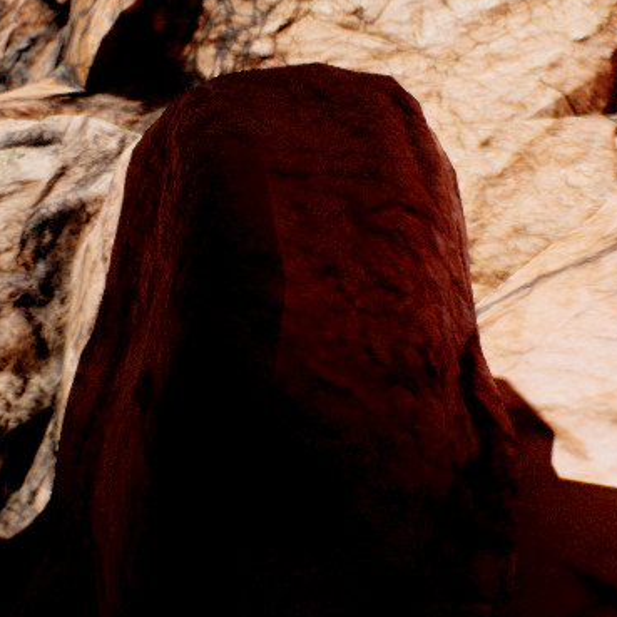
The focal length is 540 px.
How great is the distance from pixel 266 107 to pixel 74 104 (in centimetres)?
1342

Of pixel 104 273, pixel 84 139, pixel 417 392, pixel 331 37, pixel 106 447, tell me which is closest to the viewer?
pixel 417 392

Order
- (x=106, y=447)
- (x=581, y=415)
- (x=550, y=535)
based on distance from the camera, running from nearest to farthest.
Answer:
(x=106, y=447) < (x=550, y=535) < (x=581, y=415)

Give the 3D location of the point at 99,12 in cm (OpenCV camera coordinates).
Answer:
(-603, -859, 1477)

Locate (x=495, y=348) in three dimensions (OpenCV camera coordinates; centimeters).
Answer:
(241, 48, 691)

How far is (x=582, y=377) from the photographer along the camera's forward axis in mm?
5255

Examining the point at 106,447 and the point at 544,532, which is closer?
the point at 106,447

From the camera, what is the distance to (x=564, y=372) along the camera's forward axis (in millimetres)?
5419

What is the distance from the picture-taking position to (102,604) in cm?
243

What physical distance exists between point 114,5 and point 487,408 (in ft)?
53.5

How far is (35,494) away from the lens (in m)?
4.30

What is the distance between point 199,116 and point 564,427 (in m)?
3.96

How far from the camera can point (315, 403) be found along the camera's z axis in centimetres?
176

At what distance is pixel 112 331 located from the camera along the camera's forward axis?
3610mm

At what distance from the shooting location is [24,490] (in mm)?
4361

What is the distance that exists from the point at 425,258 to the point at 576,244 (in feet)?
25.0

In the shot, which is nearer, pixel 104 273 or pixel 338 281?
pixel 338 281

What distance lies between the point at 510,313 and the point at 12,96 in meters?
13.2

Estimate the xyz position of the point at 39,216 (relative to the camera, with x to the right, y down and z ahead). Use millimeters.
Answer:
(-2565, -901, 5095)

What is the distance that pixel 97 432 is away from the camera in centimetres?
302

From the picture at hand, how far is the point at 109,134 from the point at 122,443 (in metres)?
4.60

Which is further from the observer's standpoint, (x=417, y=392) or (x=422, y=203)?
(x=422, y=203)

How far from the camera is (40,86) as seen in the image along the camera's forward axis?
1427 cm
